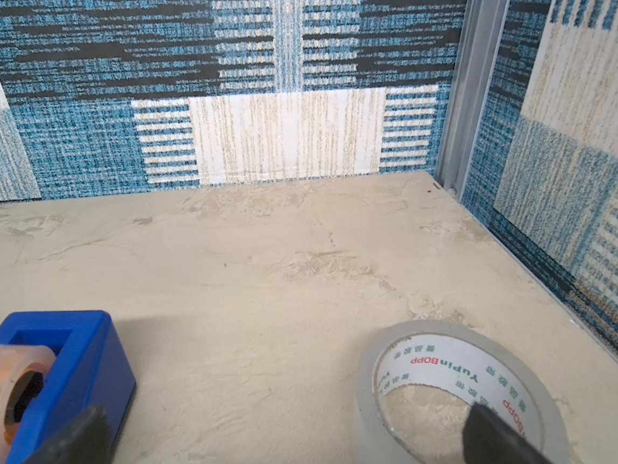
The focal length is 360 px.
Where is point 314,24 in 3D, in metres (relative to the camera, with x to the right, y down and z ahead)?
(0.005, -0.228, 0.424)

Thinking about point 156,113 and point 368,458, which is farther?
point 156,113

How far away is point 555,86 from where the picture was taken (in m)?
0.37

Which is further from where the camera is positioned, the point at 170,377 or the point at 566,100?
the point at 566,100

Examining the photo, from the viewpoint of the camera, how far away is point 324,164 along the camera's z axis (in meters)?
0.51

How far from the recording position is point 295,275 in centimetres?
33.5

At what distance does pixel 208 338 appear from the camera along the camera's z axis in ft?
0.90

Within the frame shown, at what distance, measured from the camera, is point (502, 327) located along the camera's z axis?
291 mm

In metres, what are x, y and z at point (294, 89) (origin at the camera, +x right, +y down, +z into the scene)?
(-0.020, -0.168, 0.456)

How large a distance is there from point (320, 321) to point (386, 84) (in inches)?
12.41

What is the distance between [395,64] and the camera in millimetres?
461

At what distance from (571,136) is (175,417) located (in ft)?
1.32

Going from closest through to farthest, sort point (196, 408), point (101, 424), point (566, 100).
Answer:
point (101, 424)
point (196, 408)
point (566, 100)

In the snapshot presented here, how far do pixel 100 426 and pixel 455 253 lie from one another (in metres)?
0.34

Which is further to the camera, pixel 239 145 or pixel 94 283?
pixel 239 145

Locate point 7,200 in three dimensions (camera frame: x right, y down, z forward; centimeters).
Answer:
(-40.7, -3.9, 46.2)

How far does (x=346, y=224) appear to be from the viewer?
40.2 centimetres

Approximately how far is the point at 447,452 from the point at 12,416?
21.9 cm

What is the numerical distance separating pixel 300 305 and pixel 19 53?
41.6cm

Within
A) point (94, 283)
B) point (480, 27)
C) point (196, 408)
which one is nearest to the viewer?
point (196, 408)

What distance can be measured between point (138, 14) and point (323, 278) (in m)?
0.34

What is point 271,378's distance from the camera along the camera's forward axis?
0.816 feet

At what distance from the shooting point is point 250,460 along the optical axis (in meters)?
0.21
